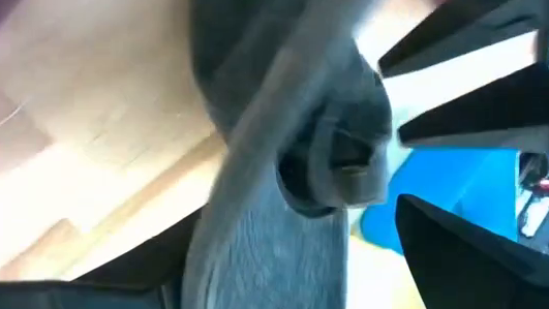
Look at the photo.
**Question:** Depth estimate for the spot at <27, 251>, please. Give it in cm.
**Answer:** 15.7 centimetres

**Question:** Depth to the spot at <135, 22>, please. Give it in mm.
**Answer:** 157 millimetres

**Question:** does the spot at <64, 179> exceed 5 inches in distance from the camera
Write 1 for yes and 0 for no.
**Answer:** 1

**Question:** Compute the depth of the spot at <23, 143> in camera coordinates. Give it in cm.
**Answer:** 14.5 centimetres

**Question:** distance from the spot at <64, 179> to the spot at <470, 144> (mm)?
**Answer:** 181 millimetres

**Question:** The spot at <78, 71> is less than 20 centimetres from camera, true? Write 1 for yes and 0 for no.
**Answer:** 1

